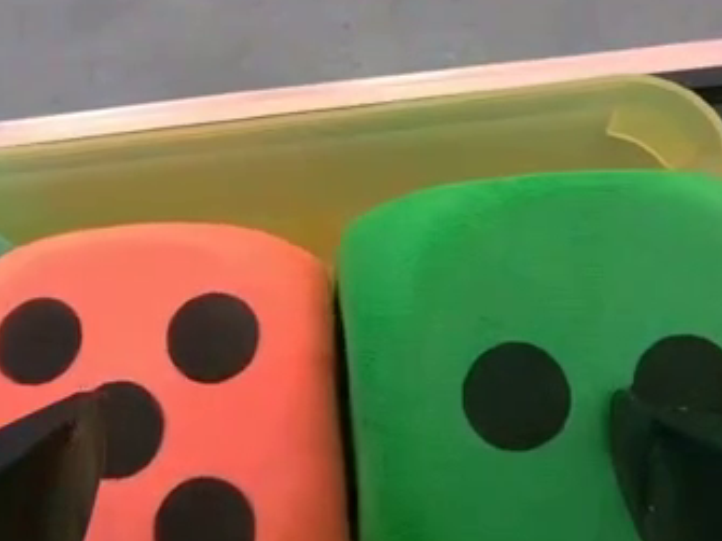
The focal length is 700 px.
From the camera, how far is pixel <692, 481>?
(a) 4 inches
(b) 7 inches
(a)
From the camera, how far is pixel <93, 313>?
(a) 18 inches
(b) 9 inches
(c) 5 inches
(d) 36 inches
(c)
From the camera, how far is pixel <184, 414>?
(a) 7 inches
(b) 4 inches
(b)
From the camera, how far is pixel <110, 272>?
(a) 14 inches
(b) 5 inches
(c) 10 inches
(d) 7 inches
(b)
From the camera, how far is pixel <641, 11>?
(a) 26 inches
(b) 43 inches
(b)
